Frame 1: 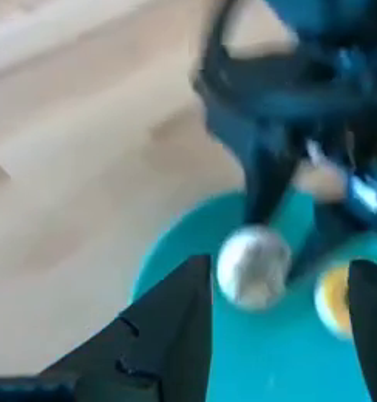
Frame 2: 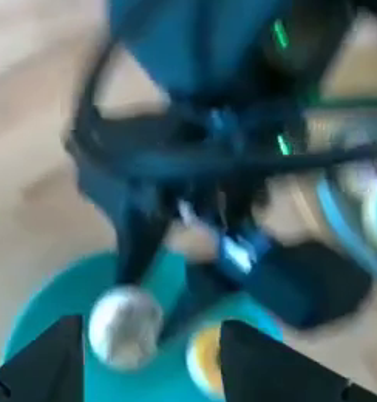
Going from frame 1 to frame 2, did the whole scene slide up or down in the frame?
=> down
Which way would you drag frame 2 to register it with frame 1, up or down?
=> up
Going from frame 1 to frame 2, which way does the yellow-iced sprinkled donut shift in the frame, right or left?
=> left
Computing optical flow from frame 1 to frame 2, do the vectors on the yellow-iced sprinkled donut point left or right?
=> left
